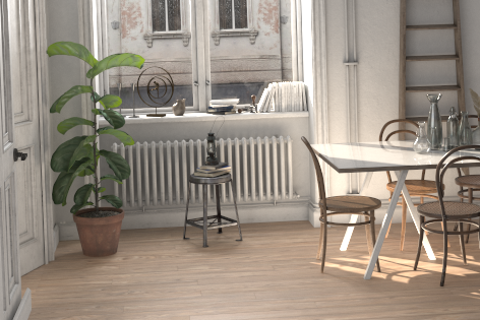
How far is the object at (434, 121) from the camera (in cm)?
656.4
